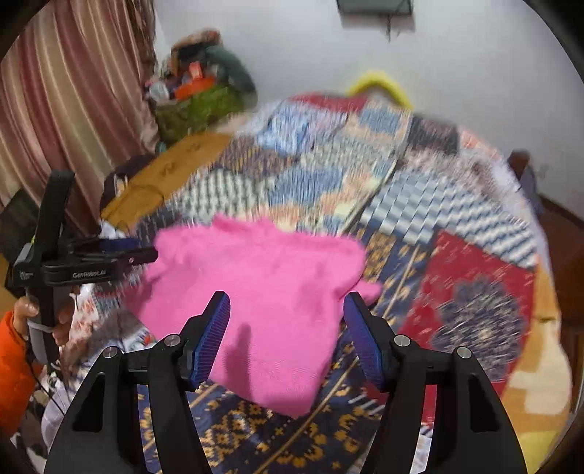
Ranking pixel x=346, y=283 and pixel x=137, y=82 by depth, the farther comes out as pixel x=137, y=82.
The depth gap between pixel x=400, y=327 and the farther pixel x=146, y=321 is 4 centimetres.
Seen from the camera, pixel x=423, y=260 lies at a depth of 20 centimetres.
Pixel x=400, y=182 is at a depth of 28 centimetres.
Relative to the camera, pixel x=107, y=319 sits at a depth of 25 centimetres.
